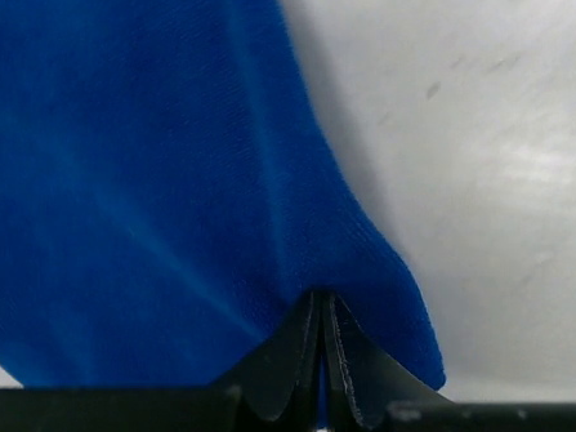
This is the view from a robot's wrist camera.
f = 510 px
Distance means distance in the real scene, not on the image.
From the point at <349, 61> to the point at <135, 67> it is 5.4 cm.
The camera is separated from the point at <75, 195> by 14.9 cm.
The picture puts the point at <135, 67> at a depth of 13.2 cm.
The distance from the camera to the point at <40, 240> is 15.7 cm.
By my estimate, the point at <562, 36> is 11.2 cm from the camera.
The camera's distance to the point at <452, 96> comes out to 12.2 cm.
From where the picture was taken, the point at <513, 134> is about 12.2 cm away.
